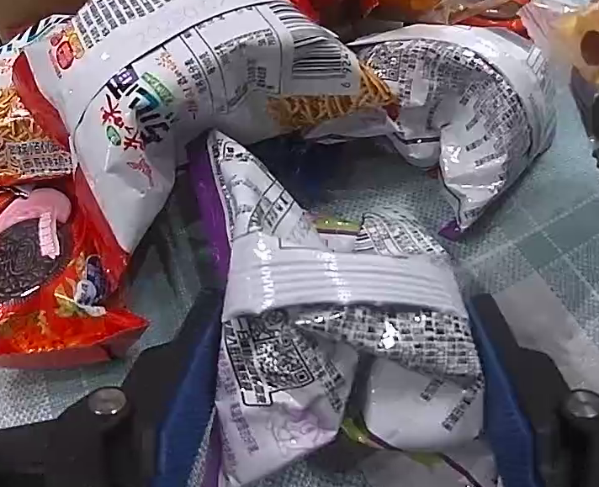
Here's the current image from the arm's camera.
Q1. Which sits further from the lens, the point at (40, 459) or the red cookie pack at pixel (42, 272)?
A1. That's the red cookie pack at pixel (42, 272).

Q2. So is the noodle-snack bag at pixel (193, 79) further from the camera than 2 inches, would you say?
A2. Yes.

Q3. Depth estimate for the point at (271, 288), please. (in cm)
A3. The camera is 10.6 centimetres from the point at (271, 288).

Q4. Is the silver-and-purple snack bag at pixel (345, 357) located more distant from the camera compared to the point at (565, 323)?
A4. No.

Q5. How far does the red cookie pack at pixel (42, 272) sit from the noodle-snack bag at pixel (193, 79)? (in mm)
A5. Close to 65 millimetres.

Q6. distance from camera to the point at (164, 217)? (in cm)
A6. Depth: 17.6 centimetres.

